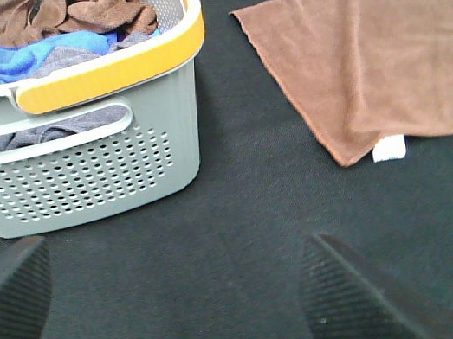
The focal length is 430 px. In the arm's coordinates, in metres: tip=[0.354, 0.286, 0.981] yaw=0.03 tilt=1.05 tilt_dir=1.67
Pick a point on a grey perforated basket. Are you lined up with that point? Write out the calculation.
Grey perforated basket: pixel (95, 174)
Where the gripper would land if it went straight down: below the picture
Error right in the picture ≈ -0.085 m
Error up in the picture ≈ 0.167 m
Picture right, in the arm's axes = (cos(yaw), sin(yaw)) = (cos(0.03), sin(0.03)) = (1.000, 0.030)
Picture up, in the arm's axes = (-sin(yaw), cos(yaw)) = (-0.030, 1.000)
Move = error right × picture right + error up × picture up = -0.085 × (1.000, 0.030) + 0.167 × (-0.030, 1.000) = (-0.090, 0.164) m
Target = tip + move = (0.354, 0.286) + (-0.090, 0.164) = (0.264, 0.450) m
Distance to move = √((-0.090)² + 0.164²) = 0.187 m
Lined up (within 0.02 m)? 0.187 ≥ 0.02, so no
